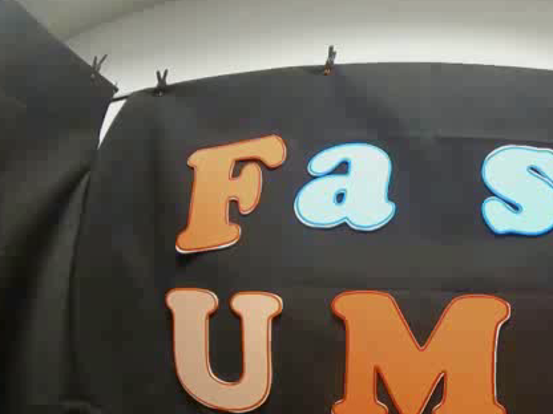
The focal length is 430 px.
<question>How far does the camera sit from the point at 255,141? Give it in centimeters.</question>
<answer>Roughly 110.4 centimetres from the viewpoint.</answer>
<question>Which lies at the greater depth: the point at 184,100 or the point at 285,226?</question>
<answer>The point at 184,100 is further away.</answer>
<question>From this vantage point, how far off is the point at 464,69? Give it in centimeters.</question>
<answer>Close to 102.7 centimetres.</answer>
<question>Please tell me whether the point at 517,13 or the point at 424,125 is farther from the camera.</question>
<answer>The point at 517,13 sits farther back.</answer>
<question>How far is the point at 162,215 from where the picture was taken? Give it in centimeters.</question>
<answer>Maybe 112.1 centimetres.</answer>
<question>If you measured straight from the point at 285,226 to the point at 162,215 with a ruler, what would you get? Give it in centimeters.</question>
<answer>36.0 centimetres or so.</answer>
